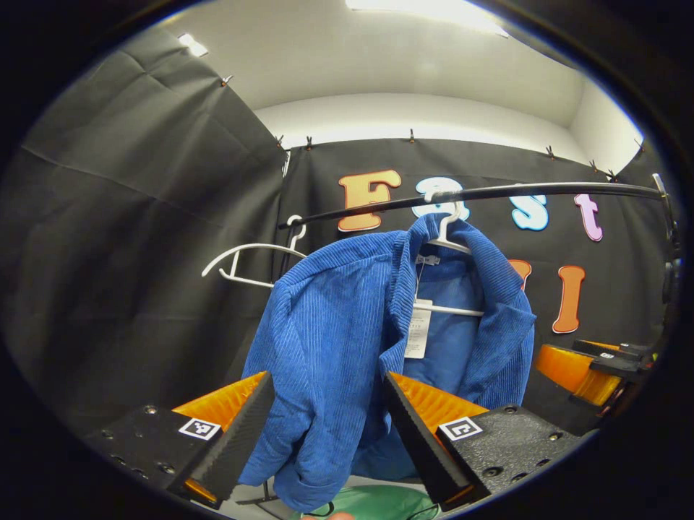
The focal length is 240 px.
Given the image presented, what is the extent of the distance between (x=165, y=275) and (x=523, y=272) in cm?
117.0

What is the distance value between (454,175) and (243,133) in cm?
89.2

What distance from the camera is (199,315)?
0.610 meters

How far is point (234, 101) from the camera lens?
25.03 inches

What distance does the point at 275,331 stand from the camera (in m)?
0.238

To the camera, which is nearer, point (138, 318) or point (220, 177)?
point (138, 318)

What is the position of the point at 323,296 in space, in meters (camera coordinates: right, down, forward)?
(-0.029, 0.051, 0.281)

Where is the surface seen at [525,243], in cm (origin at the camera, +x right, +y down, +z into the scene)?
(68.8, -7.7, 69.2)

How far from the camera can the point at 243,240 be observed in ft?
2.679

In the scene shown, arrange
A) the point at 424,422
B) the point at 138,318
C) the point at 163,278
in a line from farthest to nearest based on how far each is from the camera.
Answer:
1. the point at 163,278
2. the point at 138,318
3. the point at 424,422

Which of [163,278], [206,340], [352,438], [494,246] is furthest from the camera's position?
[206,340]

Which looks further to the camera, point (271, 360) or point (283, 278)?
point (283, 278)

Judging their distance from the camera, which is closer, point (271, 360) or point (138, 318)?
point (271, 360)

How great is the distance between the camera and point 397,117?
147.0cm

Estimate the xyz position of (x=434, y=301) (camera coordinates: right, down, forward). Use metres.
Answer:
(0.122, 0.065, 0.302)

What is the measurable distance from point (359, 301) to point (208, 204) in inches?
25.73

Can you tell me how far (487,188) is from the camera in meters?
0.262

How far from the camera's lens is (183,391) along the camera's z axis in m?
0.487

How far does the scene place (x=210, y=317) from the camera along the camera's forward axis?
2.151 feet

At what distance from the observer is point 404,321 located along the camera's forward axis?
0.771ft

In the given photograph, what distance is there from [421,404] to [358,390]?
5.88 inches

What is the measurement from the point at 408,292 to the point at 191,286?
2.119 ft

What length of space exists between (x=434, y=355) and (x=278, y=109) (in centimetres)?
249.5
